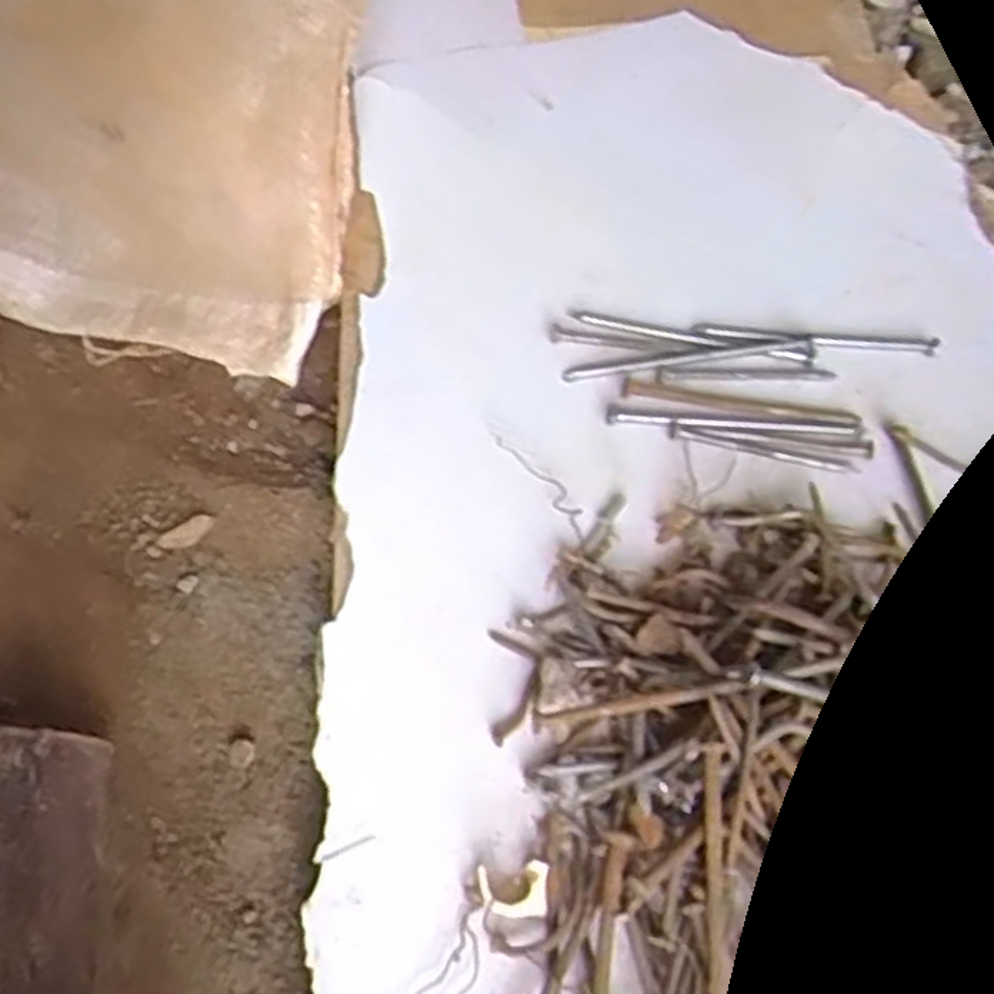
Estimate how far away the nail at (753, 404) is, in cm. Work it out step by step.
Opposite edges: (621, 387), (860, 420)
Real span ≈ 9.7 cm
Apparent span = √((860 - 621)² + (420 - 387)²) = 241 px
Focal length ≈ 970 px
Depth = focal length × real span / apparent span = 970 × 9.7 / 241 = 39.0 cm
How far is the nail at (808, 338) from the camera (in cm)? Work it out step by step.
Opposite edges: (695, 332), (938, 347)
Real span ≈ 10.4 cm
Apparent span = √((938 - 695)² + (347 - 332)²) = 243 px
Depth = focal length × real span / apparent span = 970 × 10.4 / 243 = 41.5 cm
